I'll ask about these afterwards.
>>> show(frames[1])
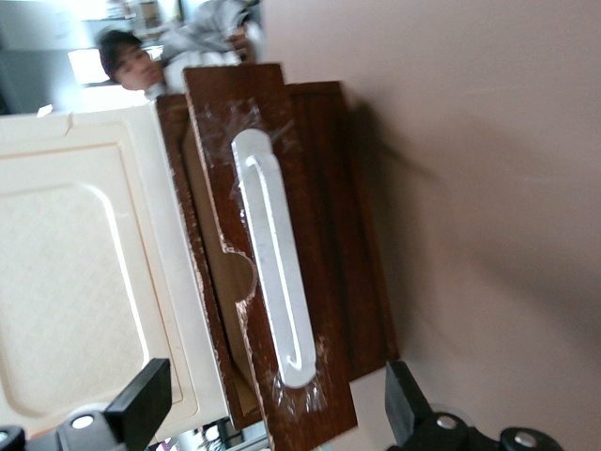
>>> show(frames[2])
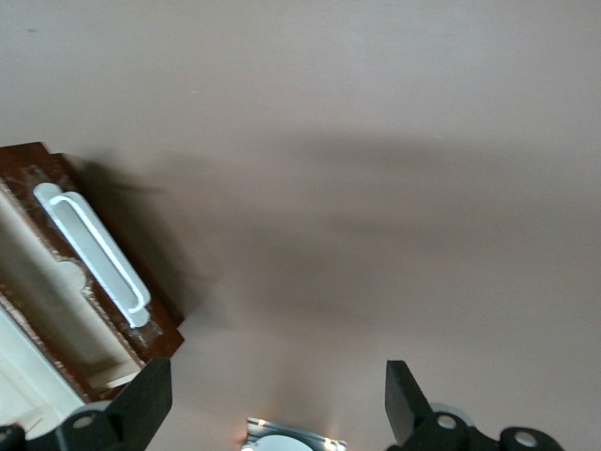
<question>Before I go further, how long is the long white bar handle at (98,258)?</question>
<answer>Estimated 21.0cm.</answer>
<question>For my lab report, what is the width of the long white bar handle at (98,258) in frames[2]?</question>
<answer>Somewhere near 4.4cm.</answer>
